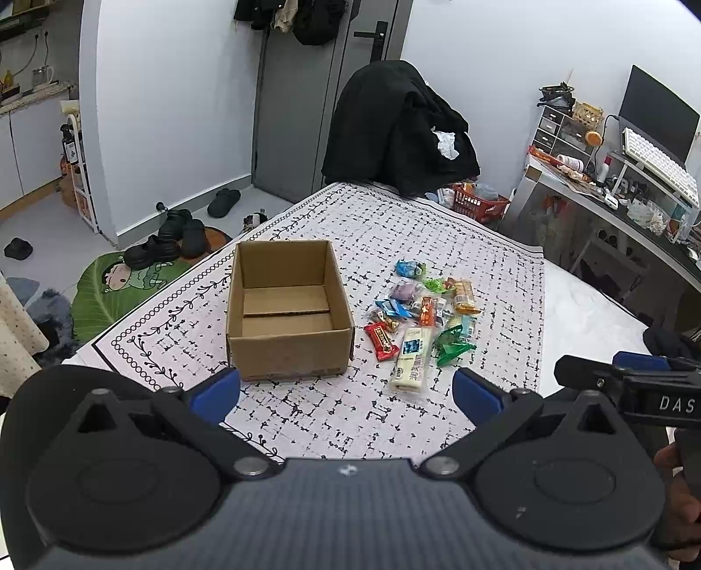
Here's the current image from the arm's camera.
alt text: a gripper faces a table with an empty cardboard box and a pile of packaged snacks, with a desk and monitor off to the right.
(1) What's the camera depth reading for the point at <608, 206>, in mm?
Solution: 642 mm
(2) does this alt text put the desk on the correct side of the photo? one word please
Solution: yes
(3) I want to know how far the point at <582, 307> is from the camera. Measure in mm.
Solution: 663 mm
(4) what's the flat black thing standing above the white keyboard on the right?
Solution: a computer monitor
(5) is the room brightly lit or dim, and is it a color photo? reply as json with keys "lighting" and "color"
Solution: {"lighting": "bright", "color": true}
